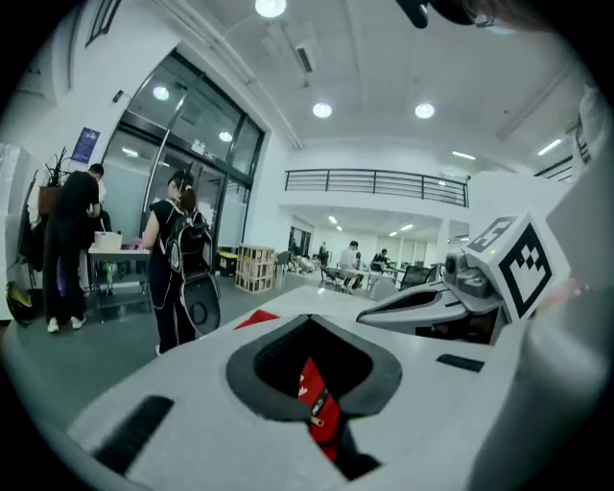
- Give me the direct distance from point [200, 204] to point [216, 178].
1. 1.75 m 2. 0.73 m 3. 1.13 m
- 2
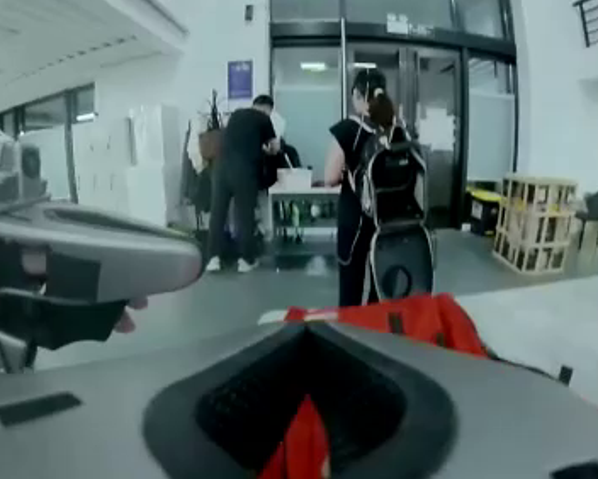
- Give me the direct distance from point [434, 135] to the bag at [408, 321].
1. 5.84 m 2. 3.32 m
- 2
